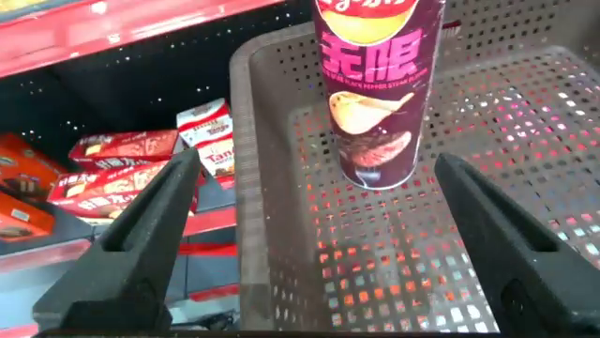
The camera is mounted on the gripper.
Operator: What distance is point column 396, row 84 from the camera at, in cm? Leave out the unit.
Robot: 17.0
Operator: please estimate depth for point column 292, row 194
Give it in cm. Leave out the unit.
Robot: 26.7
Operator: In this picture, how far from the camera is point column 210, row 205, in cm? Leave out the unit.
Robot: 65.2
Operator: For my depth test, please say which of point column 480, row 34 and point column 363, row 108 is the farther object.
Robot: point column 480, row 34
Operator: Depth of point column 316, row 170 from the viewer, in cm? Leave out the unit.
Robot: 29.4
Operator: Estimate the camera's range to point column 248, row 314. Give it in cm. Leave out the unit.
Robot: 16.5
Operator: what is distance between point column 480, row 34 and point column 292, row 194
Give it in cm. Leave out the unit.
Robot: 24.6
